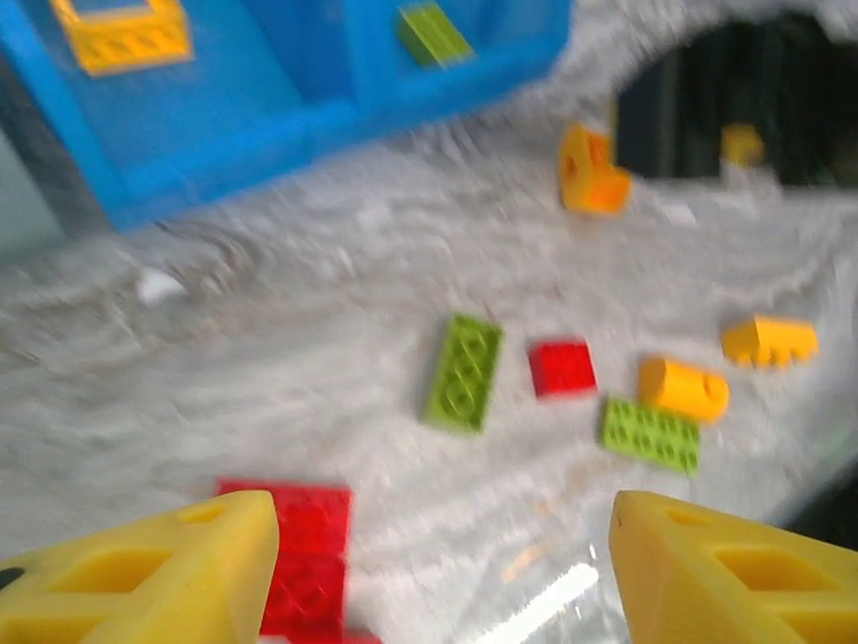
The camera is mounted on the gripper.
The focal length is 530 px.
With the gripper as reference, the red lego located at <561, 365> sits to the right.
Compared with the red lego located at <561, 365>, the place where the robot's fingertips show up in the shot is lower.
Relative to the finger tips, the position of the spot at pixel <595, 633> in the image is lower.
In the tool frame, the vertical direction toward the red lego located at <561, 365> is down.
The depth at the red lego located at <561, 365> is 31.0 cm.
